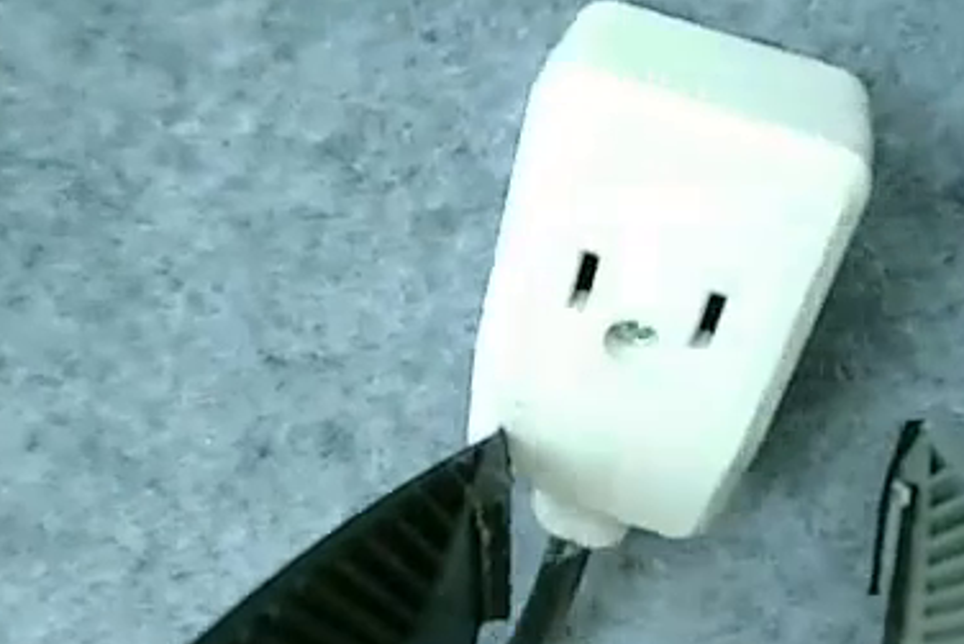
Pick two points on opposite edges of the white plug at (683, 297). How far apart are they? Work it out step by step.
Physical size ≈ 3.1 cm
Edges: (497, 242), (807, 334)
Size in the image = √((807 - 497)² + (334 - 242)²) = 323 px
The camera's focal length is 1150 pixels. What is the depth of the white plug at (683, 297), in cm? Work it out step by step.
Depth = focal length · physical size / size in the image = 1150 · 3.1 / 323 = 11.0 cm
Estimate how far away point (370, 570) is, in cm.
10.4
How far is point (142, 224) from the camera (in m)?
0.125
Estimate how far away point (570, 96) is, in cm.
10.1
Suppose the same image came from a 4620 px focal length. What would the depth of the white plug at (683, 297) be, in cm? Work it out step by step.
Depth = focal length · physical size / size in the image = 4620 · 3.1 / 323 = 44.3 cm
